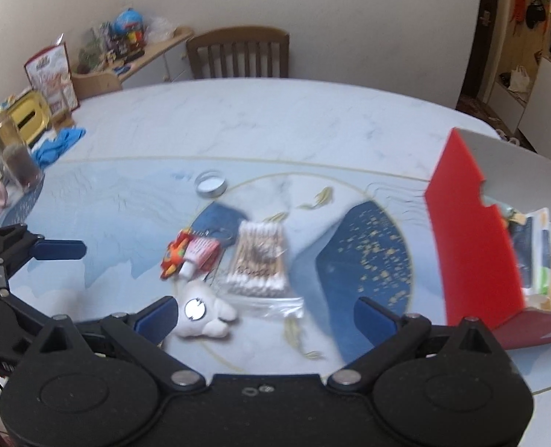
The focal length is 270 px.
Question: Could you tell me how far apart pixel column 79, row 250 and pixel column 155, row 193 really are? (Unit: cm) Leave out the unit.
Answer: 15.4

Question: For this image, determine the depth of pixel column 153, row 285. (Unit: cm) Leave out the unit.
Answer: 25.9

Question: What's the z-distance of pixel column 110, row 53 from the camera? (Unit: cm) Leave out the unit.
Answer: 79.8

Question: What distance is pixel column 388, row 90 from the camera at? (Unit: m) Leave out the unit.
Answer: 1.125

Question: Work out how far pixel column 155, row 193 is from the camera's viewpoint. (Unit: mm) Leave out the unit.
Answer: 345

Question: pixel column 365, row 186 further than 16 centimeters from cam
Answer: yes

